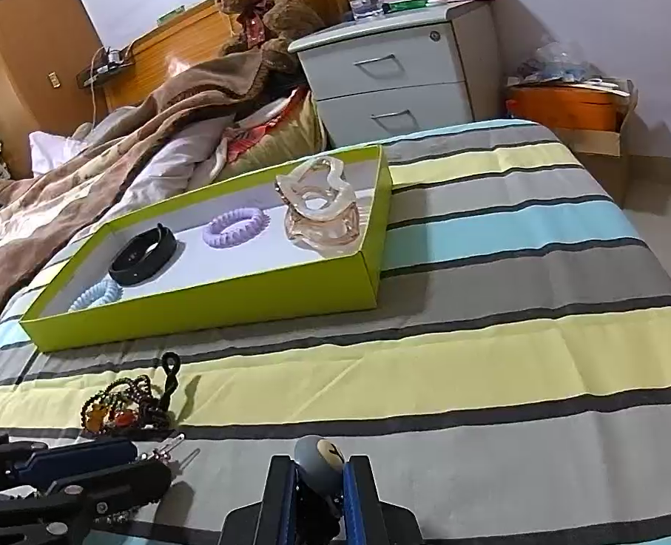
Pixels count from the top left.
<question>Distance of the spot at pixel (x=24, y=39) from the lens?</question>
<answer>The depth is 1668 mm.</answer>
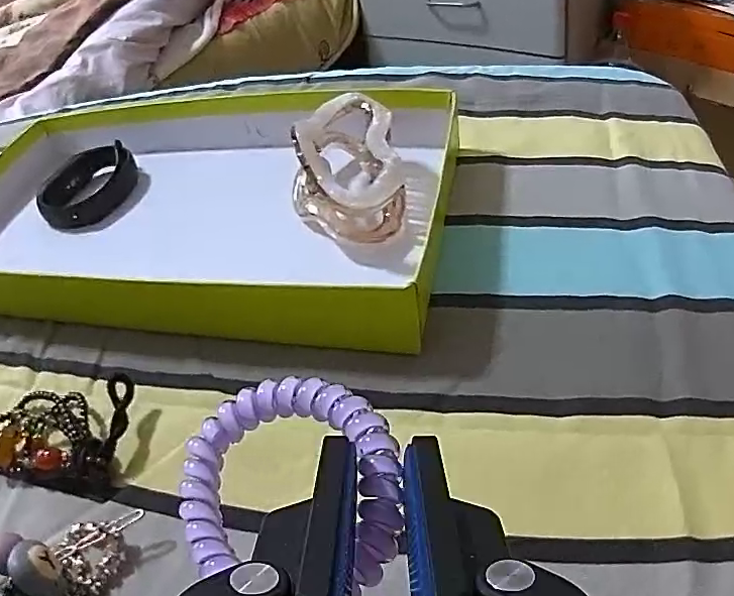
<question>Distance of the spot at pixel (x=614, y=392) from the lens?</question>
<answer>The depth is 200 mm.</answer>
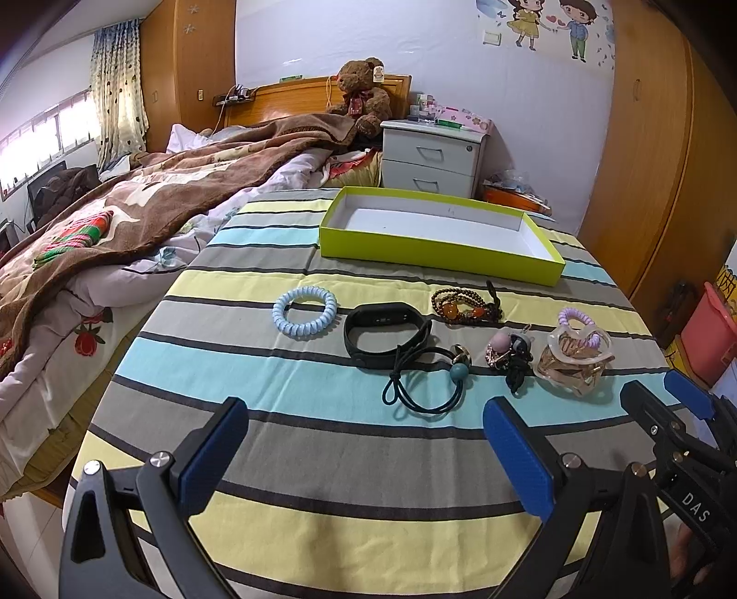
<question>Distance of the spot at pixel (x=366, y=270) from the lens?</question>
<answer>The depth is 283 mm.</answer>
